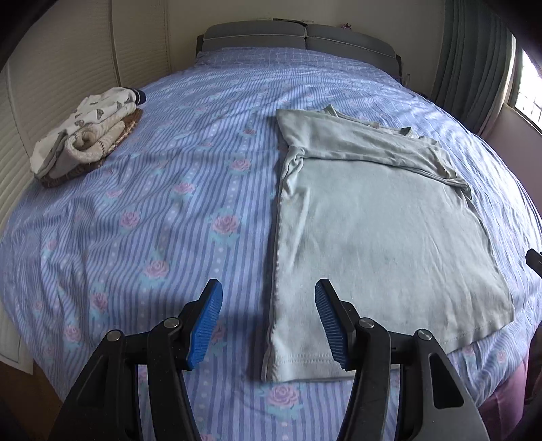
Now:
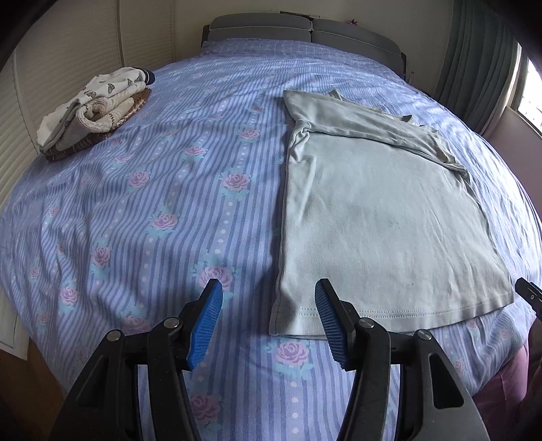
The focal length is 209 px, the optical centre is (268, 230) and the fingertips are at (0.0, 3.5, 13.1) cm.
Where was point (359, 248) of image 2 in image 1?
[352, 292]
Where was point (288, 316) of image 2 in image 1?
[279, 364]
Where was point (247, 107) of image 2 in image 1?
[238, 130]
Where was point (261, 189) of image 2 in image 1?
[251, 232]
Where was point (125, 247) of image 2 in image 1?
[121, 294]
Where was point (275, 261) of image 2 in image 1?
[266, 312]
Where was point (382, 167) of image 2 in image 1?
[379, 193]
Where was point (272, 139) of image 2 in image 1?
[264, 170]
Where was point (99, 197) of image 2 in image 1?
[93, 235]
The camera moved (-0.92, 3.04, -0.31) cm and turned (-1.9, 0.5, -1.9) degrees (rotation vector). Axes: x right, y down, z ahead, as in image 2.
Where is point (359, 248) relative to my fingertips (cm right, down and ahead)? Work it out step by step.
Match in image 1: (352, 292)
Lens distortion: too large to triangulate
Depth ≈ 15.3 cm
Right of the camera ≈ 7.2 cm
Down from the camera ≈ 1.4 cm
From the fingertips = (right, down, depth) − fingertips = (7.2, 1.4, 15.3) − (0.0, 3.5, 13.1) = (7.2, -2.1, 2.2) cm
If I closed now, would that point be between the fingertips? no
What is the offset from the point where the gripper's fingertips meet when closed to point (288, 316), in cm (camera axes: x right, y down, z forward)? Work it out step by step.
Match in image 1: (279, 364)
Lens distortion: too large to triangulate
Depth ≈ 12.2 cm
Right of the camera ≈ 1.3 cm
Down from the camera ≈ 5.4 cm
From the fingertips = (right, down, depth) − fingertips = (1.3, 5.4, 12.2) − (0.0, 3.5, 13.1) = (1.3, 1.9, -0.9) cm
If I closed now, would that point be between the fingertips? maybe
